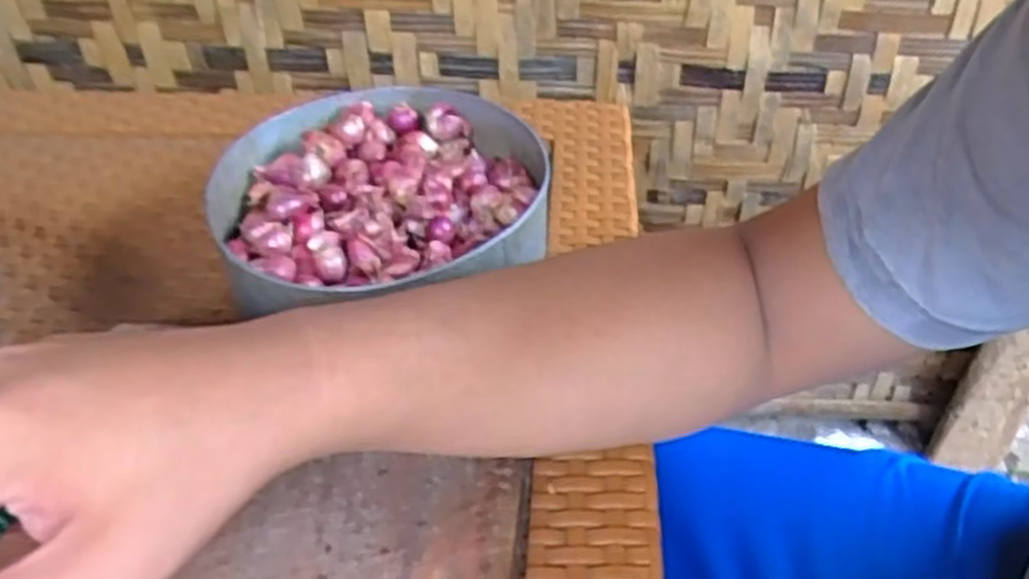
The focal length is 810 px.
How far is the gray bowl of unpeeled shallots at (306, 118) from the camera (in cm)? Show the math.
Edges: (206, 225), (549, 150)
Physical size ≈ 21.7 cm
Size in pixels = √((549 - 206)² + (225 - 150)²) = 351 px
Depth = focal length × physical size / size in pixels = 810 × 21.7 / 351 = 50.1 cm
